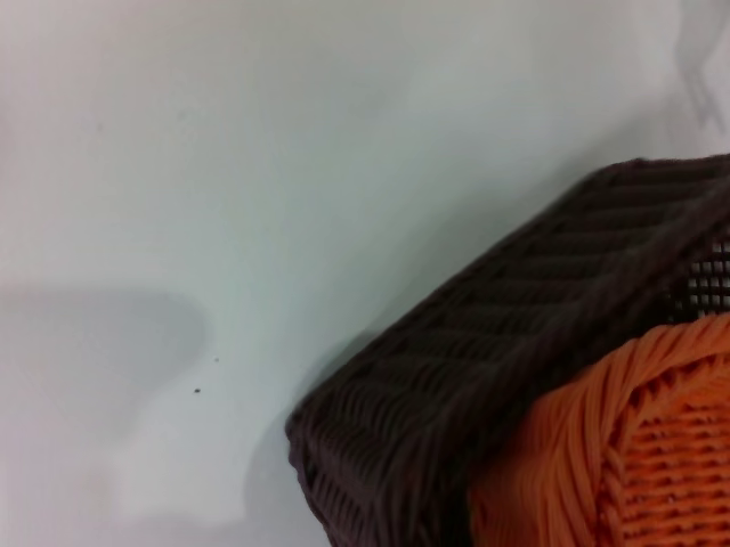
In this image, the depth of pixel (x=153, y=449) is roughly 24 cm.
Pixel (x=376, y=352) has a depth from the camera of 27 cm.
Along the camera's viewing axis, pixel (x=305, y=154) is 26 cm out.
Of pixel (x=348, y=205) and pixel (x=138, y=74), the more remote from the camera is pixel (x=348, y=205).
From the lens, pixel (x=700, y=91) is about 41 cm away.
